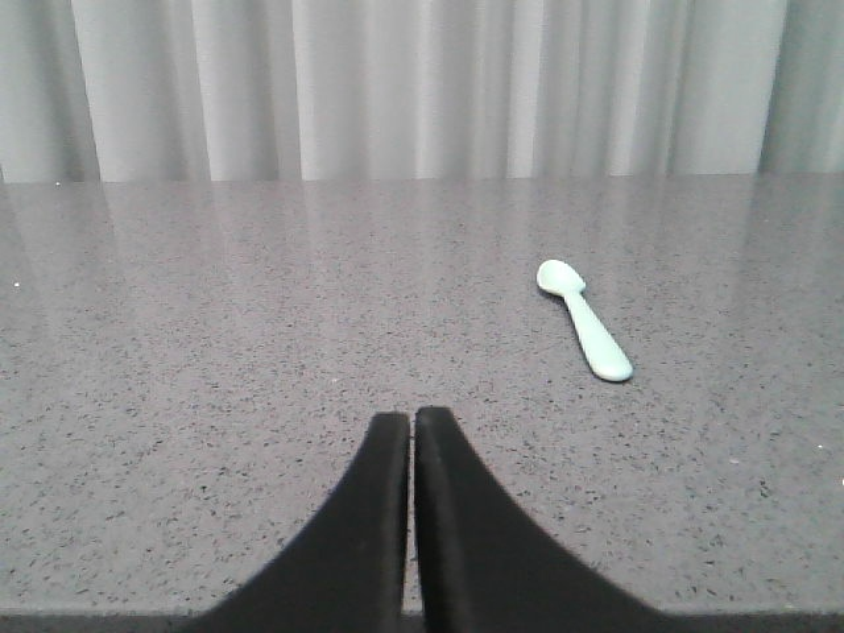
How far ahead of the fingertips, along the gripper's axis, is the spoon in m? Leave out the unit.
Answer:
0.342
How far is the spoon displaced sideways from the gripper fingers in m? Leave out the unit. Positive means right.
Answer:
0.116
